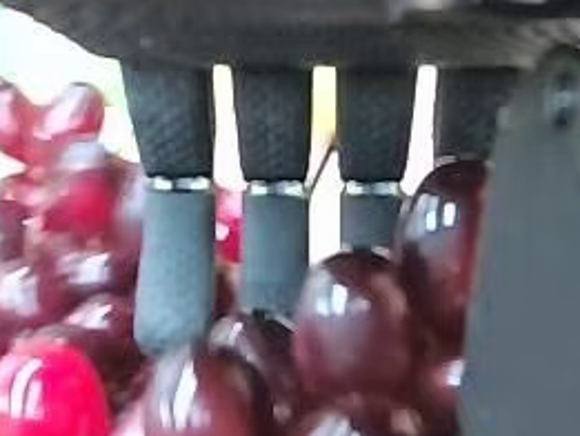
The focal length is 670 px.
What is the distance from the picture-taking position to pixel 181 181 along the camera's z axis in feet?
0.436

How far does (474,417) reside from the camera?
0.275 feet

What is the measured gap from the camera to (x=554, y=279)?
66 millimetres

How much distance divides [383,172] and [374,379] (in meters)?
0.048

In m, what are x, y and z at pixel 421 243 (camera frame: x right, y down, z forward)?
(0.022, 0.004, 0.111)

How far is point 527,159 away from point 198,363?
65 millimetres

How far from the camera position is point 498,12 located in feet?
0.227

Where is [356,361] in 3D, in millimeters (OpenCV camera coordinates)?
(11, 23, 106)

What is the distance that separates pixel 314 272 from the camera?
11.2cm

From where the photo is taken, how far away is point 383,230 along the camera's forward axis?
0.138 meters

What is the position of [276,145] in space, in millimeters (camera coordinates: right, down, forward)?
(-2, -14, 131)

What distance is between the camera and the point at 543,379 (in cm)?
7.0

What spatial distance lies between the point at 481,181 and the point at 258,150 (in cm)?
4.3

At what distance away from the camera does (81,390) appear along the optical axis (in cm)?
12.4

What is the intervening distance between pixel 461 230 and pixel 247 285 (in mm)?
51

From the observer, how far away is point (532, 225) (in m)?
0.068

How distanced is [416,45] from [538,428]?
48 mm

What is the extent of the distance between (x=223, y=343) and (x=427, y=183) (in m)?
0.046
